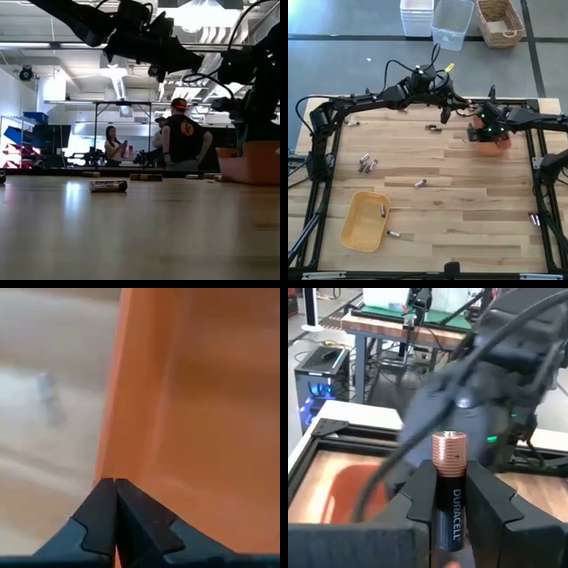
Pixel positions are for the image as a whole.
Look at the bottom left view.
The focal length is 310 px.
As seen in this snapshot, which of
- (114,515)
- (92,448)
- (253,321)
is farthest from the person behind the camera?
(92,448)

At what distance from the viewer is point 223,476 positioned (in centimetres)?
14.9

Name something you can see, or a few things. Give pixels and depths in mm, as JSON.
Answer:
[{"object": "orange tray", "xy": [234, 409], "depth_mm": 146}]

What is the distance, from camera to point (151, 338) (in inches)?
5.54

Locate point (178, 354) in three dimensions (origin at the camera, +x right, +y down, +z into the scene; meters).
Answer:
(0.017, -0.033, 0.146)

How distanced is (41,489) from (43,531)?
26 millimetres

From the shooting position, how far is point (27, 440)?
0.167m

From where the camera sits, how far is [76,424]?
0.161 metres

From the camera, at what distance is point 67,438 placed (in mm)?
163

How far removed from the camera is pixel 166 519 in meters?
0.075

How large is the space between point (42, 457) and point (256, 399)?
0.361ft

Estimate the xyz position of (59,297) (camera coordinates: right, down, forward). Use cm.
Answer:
(-4.0, -6.6, 15.3)

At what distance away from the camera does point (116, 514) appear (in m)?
0.078

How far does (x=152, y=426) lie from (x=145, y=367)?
28 millimetres

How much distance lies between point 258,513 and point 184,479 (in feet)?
0.114

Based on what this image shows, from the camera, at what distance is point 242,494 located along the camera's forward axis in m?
0.149

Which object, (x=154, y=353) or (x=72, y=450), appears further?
(x=72, y=450)
